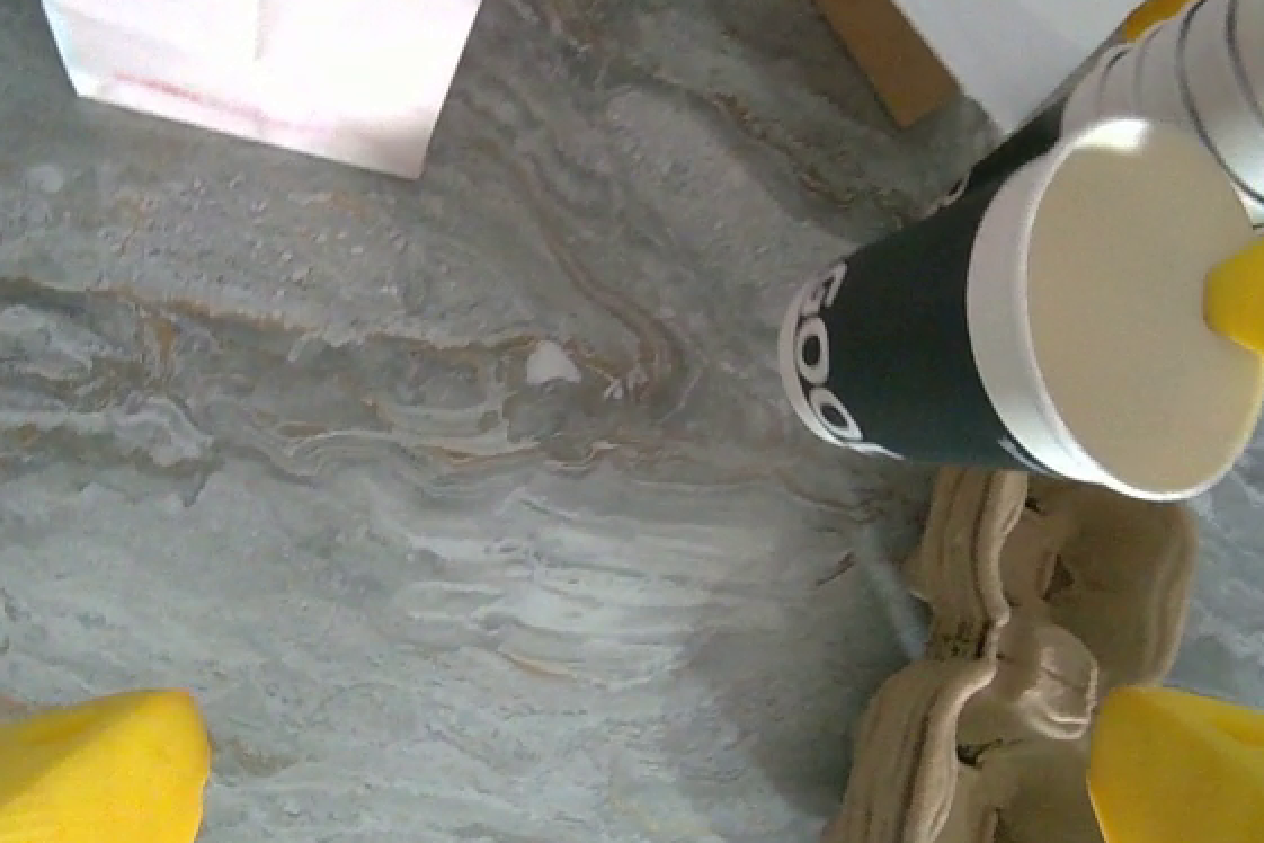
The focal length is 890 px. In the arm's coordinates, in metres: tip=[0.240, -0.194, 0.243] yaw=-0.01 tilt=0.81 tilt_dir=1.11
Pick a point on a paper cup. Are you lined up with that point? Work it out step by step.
Paper cup: at (1006, 330)
Spot straight below the gripper: (366, 679)
Offset right in the picture ≈ 0.105 m
Offset up in the picture ≈ 0.076 m
Picture right, in the arm's axes = (cos(yaw), sin(yaw)) = (cos(-0.01), sin(-0.01)) = (1.000, -0.010)
Picture up, in the arm's axes = (-sin(yaw), cos(yaw)) = (0.010, 1.000)
Move = offset right × picture right + offset up × picture up = 0.105 × (1.000, -0.010) + 0.076 × (0.010, 1.000) = (0.106, 0.075) m
Target = tip + move = (0.240, -0.194) + (0.106, 0.075) = (0.346, -0.119) m
Length of the move = √(0.106² + 0.075²) = 0.130 m
Lined up (within 0.02 m)? 0.130 ≥ 0.02, so no
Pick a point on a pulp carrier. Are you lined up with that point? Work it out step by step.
Pulp carrier: at (1006, 747)
Spot straight below the gripper: (366, 679)
Offset right in the picture ≈ 0.229 m
Offset up in the picture ≈ -0.027 m
Picture right, in the arm's axes = (cos(yaw), sin(yaw)) = (cos(-0.01), sin(-0.01)) = (1.000, -0.010)
Picture up, in the arm's axes = (-sin(yaw), cos(yaw)) = (0.010, 1.000)
Move = offset right × picture right + offset up × picture up = 0.229 × (1.000, -0.010) + (-0.027) × (0.010, 1.000) = (0.229, -0.029) m
Target = tip + move = (0.240, -0.194) + (0.229, -0.029) = (0.469, -0.223) m
Length of the move = √(0.229² + (-0.029)²) = 0.231 m
Lined up (within 0.02 m)? 0.231 ≥ 0.02, so no
